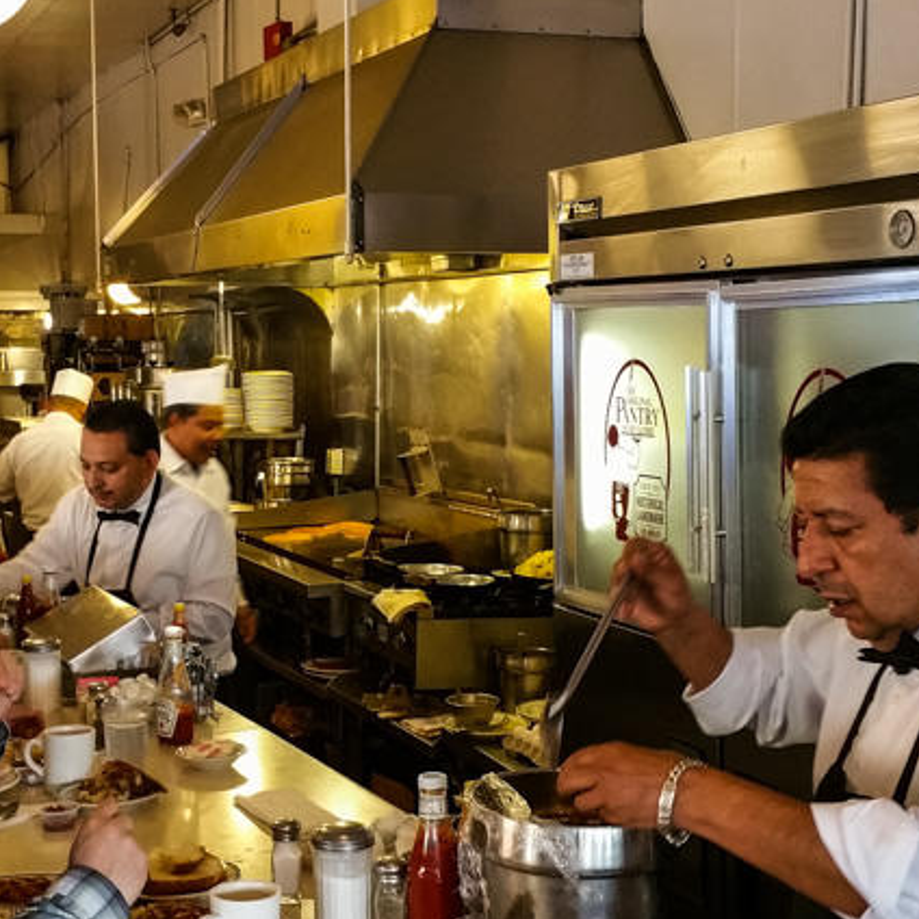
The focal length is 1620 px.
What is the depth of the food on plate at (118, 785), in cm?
330.5
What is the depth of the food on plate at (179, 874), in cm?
267.6
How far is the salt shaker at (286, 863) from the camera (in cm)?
262.7
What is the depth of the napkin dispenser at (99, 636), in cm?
428.3
